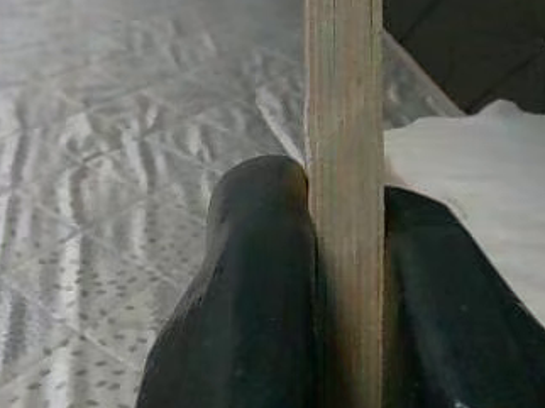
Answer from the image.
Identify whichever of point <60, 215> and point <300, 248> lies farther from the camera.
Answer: point <60, 215>
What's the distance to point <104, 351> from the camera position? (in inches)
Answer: 22.2
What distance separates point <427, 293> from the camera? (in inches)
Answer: 2.7
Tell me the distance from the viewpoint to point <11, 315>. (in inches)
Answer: 22.7
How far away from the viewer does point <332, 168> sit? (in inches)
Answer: 3.2
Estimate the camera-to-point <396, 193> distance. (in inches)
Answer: 3.5
